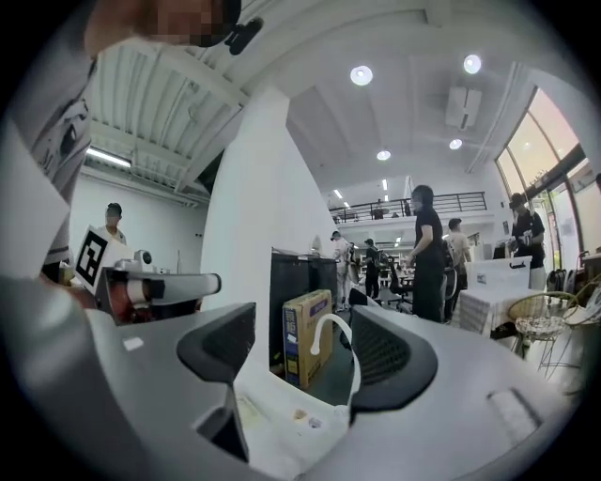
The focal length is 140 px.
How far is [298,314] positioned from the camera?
84.2 centimetres

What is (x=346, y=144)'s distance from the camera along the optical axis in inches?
199.95

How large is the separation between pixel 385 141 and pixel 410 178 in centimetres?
186.1

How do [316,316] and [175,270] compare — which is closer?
[316,316]

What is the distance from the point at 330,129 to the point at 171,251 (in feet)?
20.751

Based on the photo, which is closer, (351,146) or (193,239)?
(193,239)

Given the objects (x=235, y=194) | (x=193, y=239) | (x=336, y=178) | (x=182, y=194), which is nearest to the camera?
(x=235, y=194)

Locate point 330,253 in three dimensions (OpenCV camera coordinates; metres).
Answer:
(0.677, 0.442, 3.601)

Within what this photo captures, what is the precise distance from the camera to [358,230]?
578.7 centimetres

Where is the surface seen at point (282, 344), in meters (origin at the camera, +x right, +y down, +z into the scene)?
(-0.167, 0.838, 0.935)

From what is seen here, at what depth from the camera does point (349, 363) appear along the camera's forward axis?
102.4cm

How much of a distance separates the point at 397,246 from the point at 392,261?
325.3 centimetres

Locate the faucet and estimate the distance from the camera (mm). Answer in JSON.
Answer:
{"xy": [315, 348], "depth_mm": 390}

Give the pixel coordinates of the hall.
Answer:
(427, 255)

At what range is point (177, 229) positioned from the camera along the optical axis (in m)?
2.841

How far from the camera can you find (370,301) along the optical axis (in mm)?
801

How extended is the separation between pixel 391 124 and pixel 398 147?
1.130 m

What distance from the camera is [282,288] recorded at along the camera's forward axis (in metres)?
1.009

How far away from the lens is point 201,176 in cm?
225.7
